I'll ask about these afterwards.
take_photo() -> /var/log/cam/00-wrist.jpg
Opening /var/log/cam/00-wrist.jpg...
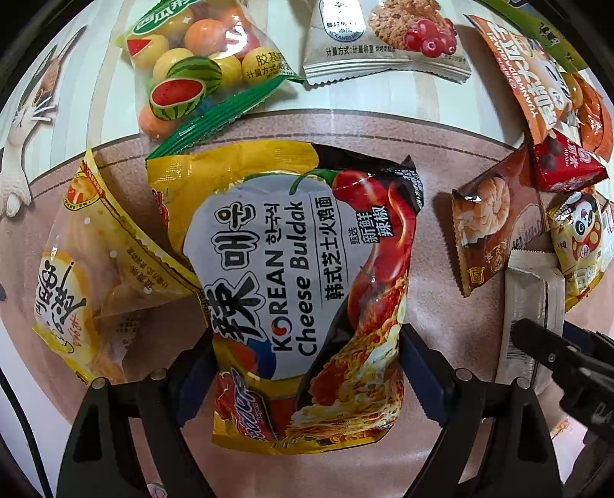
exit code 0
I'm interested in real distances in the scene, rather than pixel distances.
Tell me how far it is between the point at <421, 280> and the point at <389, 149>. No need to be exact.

Straight-line distance, the point at <421, 280> to the point at <389, 149>: 82 mm.

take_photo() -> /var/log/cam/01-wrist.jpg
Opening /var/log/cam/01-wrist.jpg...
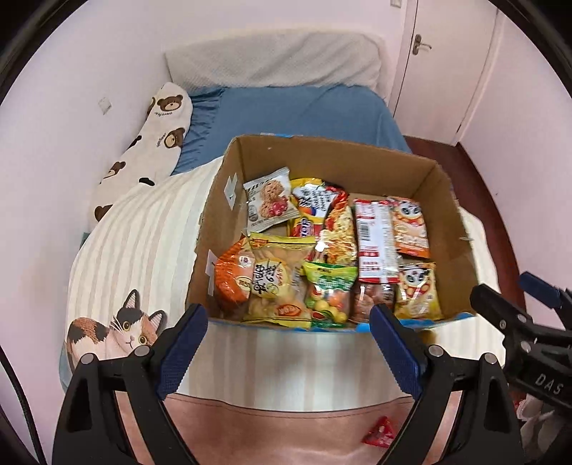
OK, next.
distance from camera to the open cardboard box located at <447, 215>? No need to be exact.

The estimated depth of the open cardboard box located at <447, 215> from the camera is 265 mm.

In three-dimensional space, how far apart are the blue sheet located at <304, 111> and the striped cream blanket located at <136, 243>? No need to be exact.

The blue sheet located at <304, 111> and the striped cream blanket located at <136, 243> are 1100 mm apart.

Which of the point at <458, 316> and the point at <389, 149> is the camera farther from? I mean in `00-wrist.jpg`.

Out of the point at <458, 316> and the point at <389, 149>, the one further from the camera is the point at <458, 316>.

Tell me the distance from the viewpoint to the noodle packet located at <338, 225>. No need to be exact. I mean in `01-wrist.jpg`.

Measured from the camera, the noodle packet located at <338, 225> is 302 mm away.

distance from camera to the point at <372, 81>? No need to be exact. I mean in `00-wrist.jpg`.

Along the camera's viewing axis, the point at <372, 81> is 107 mm out.

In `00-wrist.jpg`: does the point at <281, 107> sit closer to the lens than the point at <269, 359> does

No.

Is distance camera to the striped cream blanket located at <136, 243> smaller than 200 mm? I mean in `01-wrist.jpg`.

No.

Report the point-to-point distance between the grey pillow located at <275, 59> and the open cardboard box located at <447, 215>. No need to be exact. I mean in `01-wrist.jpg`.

The distance of the grey pillow located at <275, 59> from the open cardboard box located at <447, 215> is about 1460 mm.

